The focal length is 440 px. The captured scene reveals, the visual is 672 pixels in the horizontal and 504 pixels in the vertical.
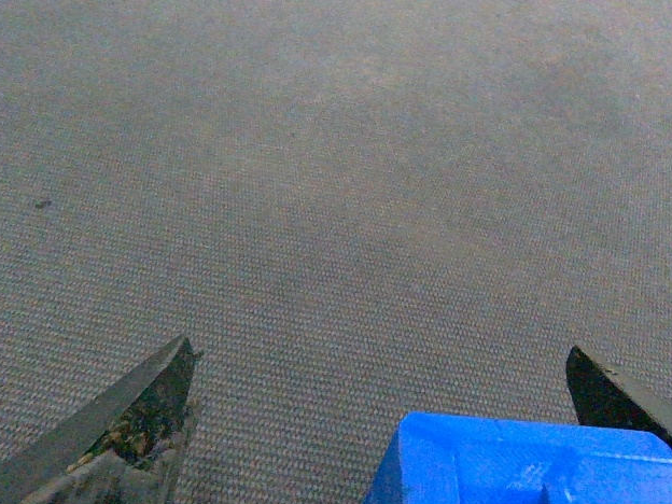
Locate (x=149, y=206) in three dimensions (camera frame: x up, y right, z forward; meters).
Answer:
(0.018, -0.075, 0.177)

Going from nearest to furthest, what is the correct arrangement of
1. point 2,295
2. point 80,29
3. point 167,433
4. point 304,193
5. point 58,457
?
point 58,457 → point 167,433 → point 2,295 → point 304,193 → point 80,29

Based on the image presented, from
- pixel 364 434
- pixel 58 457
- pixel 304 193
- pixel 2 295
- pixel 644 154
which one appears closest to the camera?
pixel 58 457

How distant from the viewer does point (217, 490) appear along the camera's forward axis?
4.40 inches

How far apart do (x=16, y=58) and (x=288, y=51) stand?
14.9 centimetres

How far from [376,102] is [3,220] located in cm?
18.2

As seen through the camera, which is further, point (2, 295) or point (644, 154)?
point (644, 154)

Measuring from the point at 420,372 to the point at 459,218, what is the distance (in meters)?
0.077

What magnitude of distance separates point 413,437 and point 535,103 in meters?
0.256

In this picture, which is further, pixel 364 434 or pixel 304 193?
pixel 304 193

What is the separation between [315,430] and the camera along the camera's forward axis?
124 mm

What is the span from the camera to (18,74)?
23.1 cm

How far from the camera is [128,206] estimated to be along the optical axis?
176 mm

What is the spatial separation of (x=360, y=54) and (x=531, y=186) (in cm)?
14.6

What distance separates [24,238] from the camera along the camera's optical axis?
0.530 ft

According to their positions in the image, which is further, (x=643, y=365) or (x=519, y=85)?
(x=519, y=85)

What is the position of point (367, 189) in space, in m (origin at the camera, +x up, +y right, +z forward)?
(0.028, 0.014, 0.194)

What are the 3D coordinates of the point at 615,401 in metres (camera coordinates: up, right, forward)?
(-0.030, 0.057, 0.085)

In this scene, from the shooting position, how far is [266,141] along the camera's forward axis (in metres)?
0.211

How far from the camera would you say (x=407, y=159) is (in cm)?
21.1

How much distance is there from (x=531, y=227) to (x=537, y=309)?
0.145ft

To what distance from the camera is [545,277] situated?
168 millimetres

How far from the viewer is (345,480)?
11.5cm
